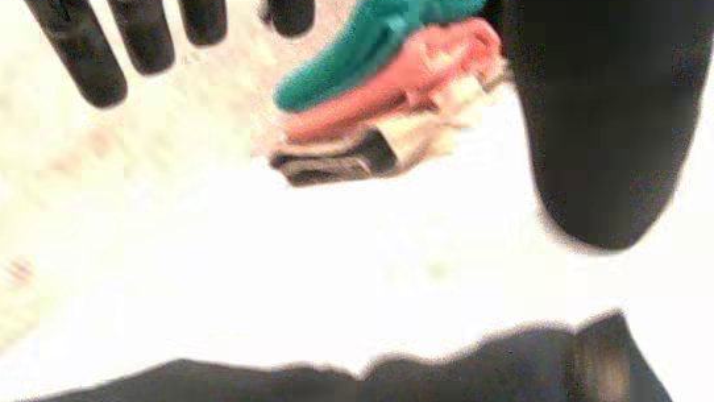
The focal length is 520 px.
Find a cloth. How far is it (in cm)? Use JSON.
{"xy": [440, 53], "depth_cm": 52.0}
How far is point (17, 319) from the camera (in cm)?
60.7
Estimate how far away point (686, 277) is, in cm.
24.2
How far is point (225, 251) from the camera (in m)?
0.556
